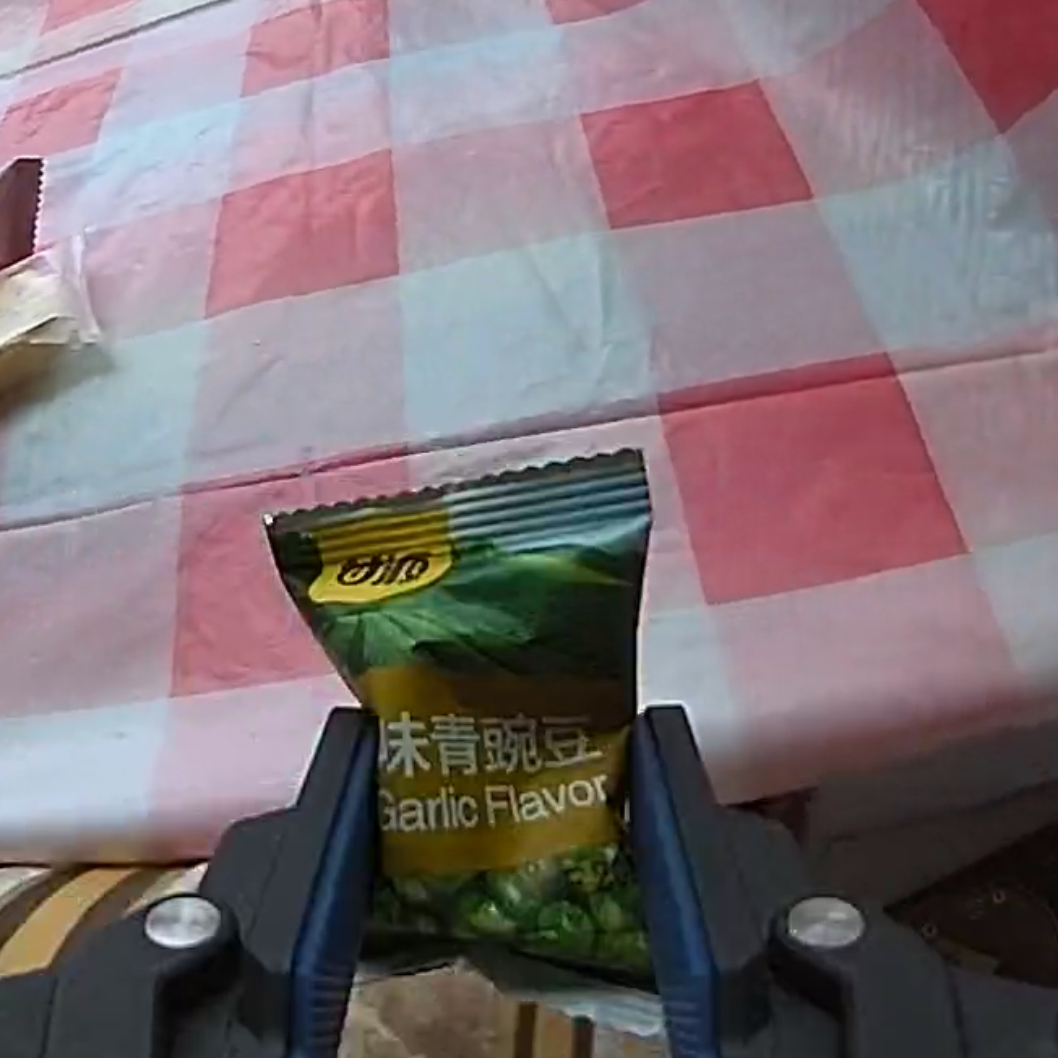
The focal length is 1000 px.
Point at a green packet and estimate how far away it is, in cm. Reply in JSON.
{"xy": [479, 615], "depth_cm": 11.2}
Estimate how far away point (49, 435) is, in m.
0.250
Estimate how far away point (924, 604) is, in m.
0.184
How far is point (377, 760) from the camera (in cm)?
11.0
